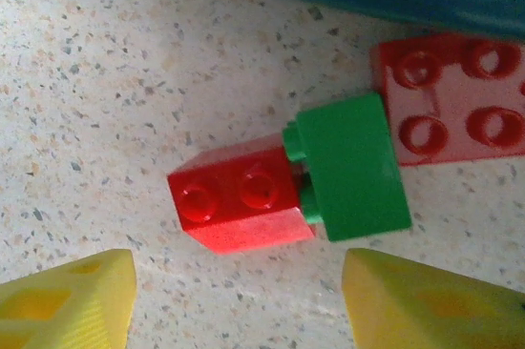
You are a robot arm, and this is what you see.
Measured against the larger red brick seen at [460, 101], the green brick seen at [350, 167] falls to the left in the image.
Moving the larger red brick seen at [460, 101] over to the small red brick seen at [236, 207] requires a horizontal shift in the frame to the left.
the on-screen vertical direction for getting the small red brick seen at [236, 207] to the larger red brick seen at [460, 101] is up
